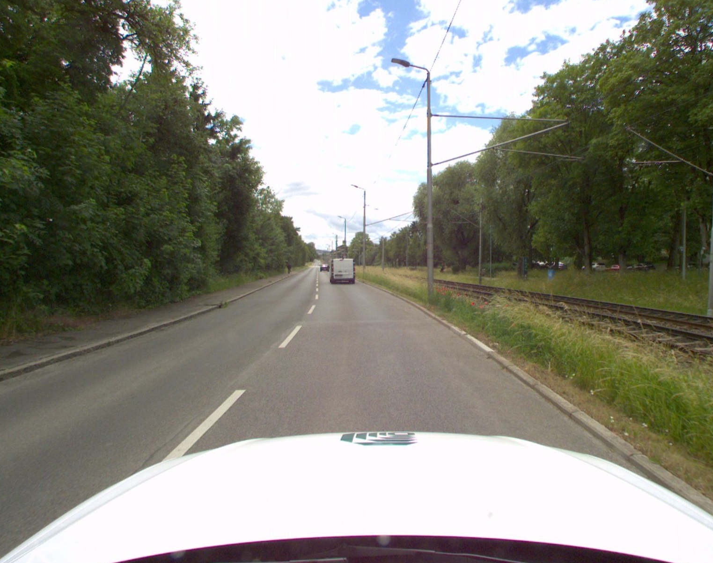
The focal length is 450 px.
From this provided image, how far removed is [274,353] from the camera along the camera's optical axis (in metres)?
8.14

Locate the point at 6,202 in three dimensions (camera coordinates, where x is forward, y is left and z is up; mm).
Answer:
(8902, 6714, 1506)

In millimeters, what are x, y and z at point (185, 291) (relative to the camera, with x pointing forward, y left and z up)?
(18940, 6985, -390)

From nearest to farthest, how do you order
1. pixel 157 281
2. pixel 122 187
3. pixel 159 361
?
pixel 159 361 → pixel 122 187 → pixel 157 281

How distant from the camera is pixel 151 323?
12.0 metres

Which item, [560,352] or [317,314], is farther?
[317,314]

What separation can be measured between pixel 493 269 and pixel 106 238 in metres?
51.2

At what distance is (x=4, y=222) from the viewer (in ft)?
29.0

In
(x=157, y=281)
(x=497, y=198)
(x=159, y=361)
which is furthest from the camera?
(x=497, y=198)

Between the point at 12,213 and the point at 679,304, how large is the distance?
77.1 feet

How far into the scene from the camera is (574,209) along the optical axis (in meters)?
31.6

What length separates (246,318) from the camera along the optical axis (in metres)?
13.4

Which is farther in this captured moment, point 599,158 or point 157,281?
point 599,158

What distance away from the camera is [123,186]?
15391 mm

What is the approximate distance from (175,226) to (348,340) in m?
9.85

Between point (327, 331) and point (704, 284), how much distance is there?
2182 cm

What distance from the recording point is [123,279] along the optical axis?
12.7m

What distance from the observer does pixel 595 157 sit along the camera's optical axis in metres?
28.5

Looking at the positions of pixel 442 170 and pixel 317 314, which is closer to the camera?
pixel 317 314

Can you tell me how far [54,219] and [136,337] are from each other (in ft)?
9.98

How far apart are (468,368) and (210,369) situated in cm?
386

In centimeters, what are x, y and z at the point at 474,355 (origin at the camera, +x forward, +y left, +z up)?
(733, -190, -118)

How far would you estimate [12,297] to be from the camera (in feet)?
32.3
